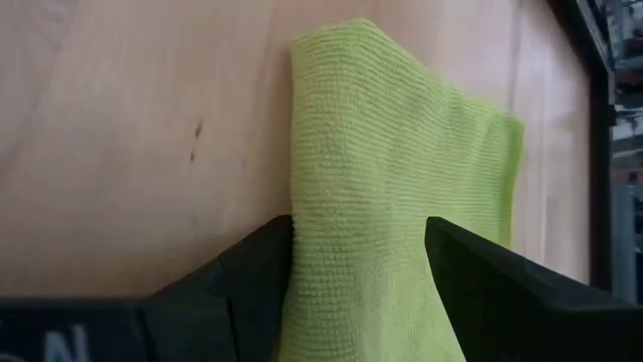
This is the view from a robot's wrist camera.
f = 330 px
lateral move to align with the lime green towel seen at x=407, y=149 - 2.4 centimeters to the right
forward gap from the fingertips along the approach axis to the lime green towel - 3.2 centimeters
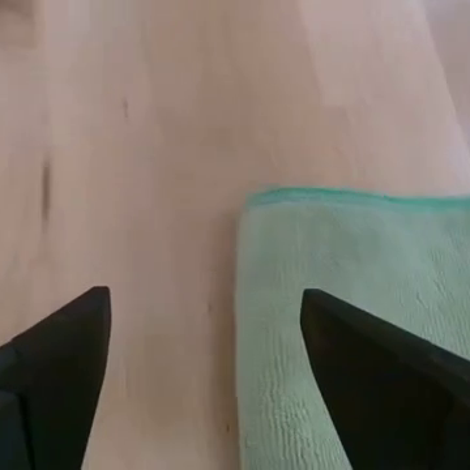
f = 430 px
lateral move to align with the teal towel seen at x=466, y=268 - 14.2 centimeters to the right
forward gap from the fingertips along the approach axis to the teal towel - 10.4 centimeters
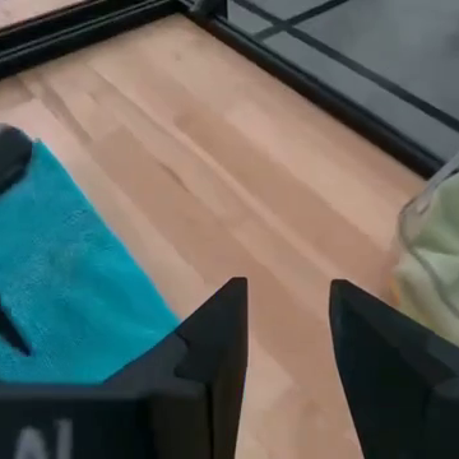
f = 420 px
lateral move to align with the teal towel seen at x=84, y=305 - 14.6 centimeters to the left
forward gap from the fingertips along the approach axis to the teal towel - 18.7 centimeters
